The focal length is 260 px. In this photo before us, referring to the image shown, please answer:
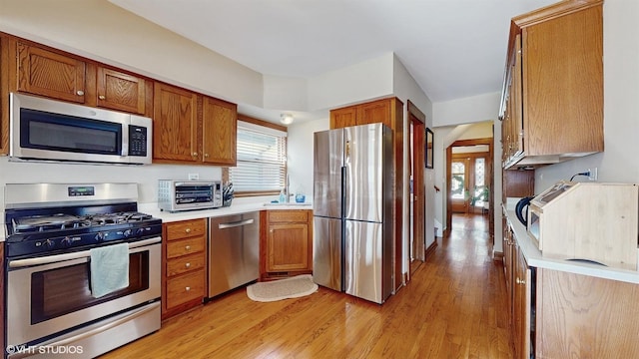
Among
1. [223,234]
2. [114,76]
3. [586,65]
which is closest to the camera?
[586,65]

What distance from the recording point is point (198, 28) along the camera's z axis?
2.41 metres

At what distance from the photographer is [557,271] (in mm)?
1129

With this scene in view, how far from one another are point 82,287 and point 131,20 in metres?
2.10

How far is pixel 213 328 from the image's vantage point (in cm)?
219

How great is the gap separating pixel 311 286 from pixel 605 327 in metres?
2.40

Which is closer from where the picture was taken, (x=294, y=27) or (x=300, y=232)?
(x=294, y=27)

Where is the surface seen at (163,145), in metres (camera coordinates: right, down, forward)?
(-1.49, -0.33, 2.52)

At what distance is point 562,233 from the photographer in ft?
3.88

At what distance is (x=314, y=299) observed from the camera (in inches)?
107

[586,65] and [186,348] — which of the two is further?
[186,348]

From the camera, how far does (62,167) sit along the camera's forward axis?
2.12m

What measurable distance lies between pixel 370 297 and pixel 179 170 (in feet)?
8.06

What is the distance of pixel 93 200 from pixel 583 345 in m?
3.27

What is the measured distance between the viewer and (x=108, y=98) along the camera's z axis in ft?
7.11

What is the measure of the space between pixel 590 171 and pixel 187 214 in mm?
3155

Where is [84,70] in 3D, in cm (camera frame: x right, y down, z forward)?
(-180, -84, 203)

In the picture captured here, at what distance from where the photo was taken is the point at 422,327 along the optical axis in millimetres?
2229

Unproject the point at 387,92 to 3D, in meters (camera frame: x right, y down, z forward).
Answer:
(0.73, -0.93, 2.81)

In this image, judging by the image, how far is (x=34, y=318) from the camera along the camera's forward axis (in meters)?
1.63

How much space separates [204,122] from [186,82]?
1.41 ft

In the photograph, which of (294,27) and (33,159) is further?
(294,27)

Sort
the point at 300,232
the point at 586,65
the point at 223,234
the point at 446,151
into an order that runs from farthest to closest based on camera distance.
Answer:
1. the point at 446,151
2. the point at 300,232
3. the point at 223,234
4. the point at 586,65
